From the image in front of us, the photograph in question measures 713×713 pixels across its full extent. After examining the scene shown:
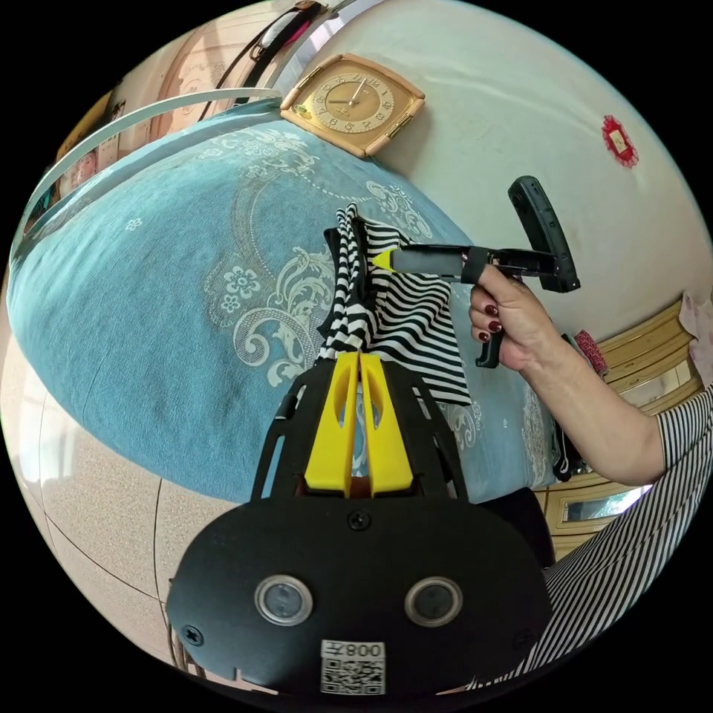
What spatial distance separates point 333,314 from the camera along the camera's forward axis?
289mm

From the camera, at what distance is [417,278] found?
1.570ft

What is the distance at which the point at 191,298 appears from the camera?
0.653ft

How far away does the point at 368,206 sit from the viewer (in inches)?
19.79

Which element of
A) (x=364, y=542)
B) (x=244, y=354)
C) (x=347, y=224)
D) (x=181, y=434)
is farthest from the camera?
(x=347, y=224)

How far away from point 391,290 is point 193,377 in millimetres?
357

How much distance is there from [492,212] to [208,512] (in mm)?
1513

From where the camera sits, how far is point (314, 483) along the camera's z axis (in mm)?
61

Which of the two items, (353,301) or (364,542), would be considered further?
(353,301)

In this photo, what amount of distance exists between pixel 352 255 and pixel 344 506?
13.70 inches

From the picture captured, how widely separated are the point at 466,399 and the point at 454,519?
1.386 ft

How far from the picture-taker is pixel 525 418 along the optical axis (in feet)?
2.356

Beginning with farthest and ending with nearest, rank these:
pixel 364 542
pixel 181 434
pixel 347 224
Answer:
pixel 347 224
pixel 181 434
pixel 364 542

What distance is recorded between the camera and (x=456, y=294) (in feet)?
2.031

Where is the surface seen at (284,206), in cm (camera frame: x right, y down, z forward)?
(-14.8, -31.4, 33.0)

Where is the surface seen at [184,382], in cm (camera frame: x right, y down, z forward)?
(-18.7, 2.0, 17.6)

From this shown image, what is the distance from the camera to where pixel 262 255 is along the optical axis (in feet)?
0.897

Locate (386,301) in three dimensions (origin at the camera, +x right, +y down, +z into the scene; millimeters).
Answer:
(51, -115, 373)

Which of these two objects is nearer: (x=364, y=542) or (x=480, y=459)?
(x=364, y=542)

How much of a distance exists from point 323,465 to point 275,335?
0.221 metres

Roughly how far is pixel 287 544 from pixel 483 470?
562 millimetres

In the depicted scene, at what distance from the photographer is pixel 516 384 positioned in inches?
28.83

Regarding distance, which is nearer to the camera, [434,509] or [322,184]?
[434,509]
